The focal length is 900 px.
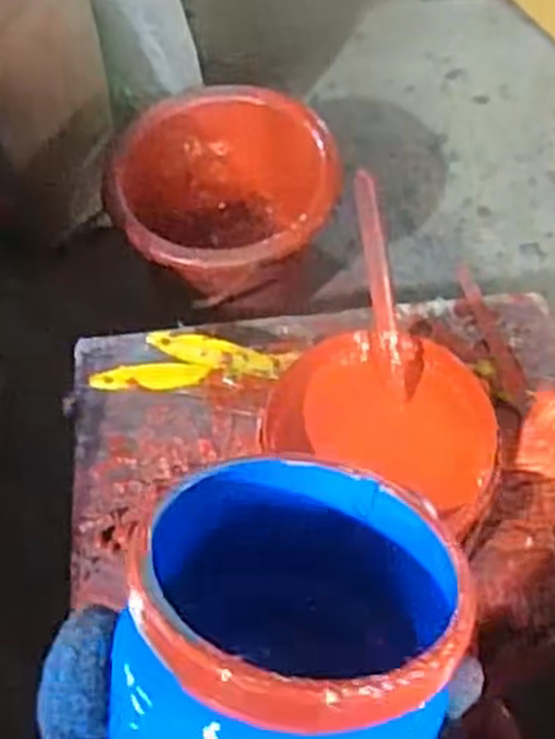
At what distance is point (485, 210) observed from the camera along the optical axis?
1.019 meters

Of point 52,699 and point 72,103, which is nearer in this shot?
point 52,699

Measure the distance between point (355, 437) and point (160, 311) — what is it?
556 mm

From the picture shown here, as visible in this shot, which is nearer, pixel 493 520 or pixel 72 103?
pixel 493 520

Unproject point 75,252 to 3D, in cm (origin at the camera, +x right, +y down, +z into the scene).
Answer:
(-21.3, -12.0, 98.9)

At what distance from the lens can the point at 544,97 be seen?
109.5cm

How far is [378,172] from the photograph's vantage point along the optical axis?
3.496 ft

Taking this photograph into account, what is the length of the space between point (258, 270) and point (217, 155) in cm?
17.9

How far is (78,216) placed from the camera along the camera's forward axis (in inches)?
39.21

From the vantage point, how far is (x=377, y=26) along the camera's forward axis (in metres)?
1.193

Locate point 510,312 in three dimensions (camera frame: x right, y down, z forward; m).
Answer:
(0.185, -0.043, 0.712)

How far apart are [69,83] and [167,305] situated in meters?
0.262

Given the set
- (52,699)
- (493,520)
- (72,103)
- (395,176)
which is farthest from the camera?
(395,176)

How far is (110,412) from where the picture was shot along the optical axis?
69.2 cm

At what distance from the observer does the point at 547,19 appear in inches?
44.24

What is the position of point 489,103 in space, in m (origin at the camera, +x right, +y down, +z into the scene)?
(0.253, -0.309, 1.099)

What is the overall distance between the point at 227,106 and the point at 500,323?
0.369m

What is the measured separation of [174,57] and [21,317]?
0.979 feet

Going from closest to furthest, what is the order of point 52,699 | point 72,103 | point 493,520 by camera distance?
point 52,699 → point 493,520 → point 72,103

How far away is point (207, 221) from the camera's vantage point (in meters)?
1.014

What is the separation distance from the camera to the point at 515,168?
104.8 cm

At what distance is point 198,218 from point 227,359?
0.356 m

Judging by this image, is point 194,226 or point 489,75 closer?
point 194,226
